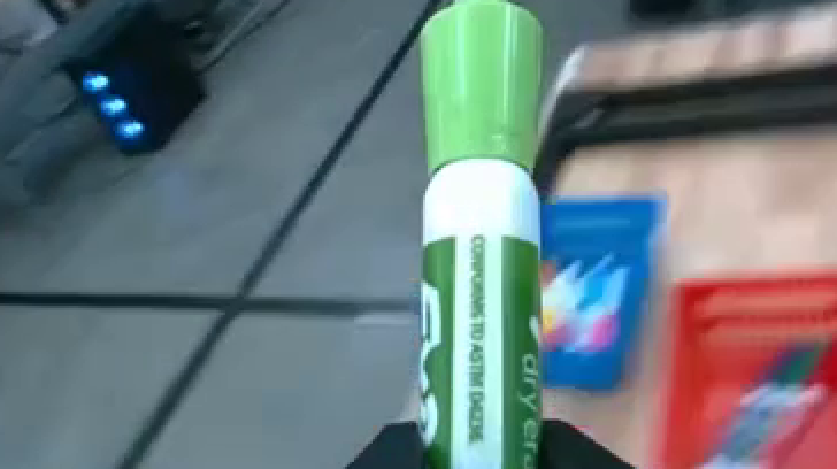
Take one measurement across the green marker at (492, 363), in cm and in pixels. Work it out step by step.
Actual size ≈ 1.5 cm
Edge pixels: (420, 363), (538, 363)
Apparent size = 538 − 420 = 118 px
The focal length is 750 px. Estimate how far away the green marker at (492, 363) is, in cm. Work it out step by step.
Depth = focal length × actual size ÷ apparent size = 750 × 1.5 ÷ 118 = 9.5 cm
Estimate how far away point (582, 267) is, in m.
0.586
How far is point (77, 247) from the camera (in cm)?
311.1
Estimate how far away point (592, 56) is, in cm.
82.2
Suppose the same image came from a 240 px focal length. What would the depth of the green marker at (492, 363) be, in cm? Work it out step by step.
Depth = focal length × actual size ÷ apparent size = 240 × 1.5 ÷ 118 = 3.1 cm
